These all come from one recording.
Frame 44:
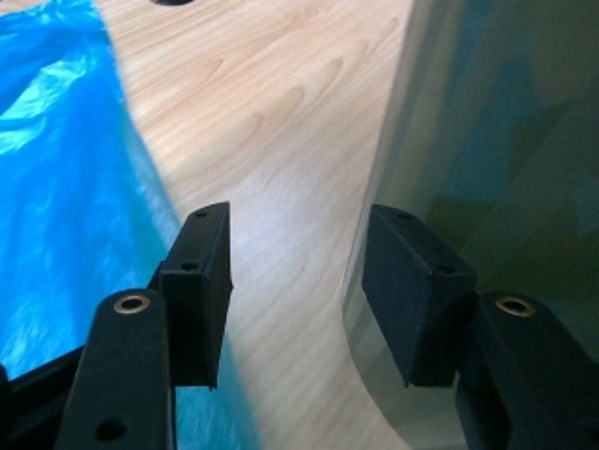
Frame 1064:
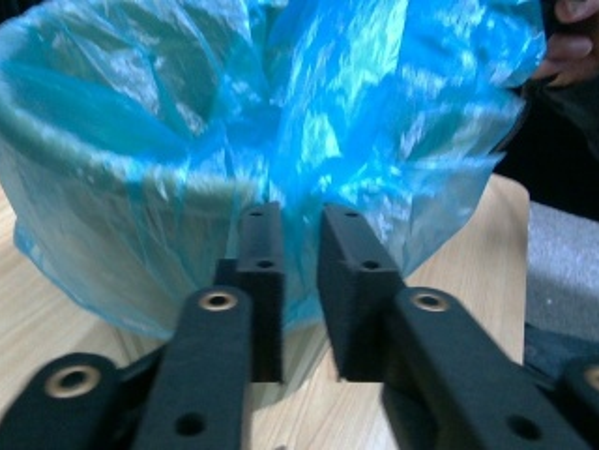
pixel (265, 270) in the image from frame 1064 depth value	0.076 m.
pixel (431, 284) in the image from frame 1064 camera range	0.376 m.
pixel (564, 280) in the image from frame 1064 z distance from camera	1.323 m.
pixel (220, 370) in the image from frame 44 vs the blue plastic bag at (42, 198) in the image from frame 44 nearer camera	Pixel (220, 370) in the image from frame 44.
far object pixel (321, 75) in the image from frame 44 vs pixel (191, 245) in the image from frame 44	Pixel (321, 75) in the image from frame 44.
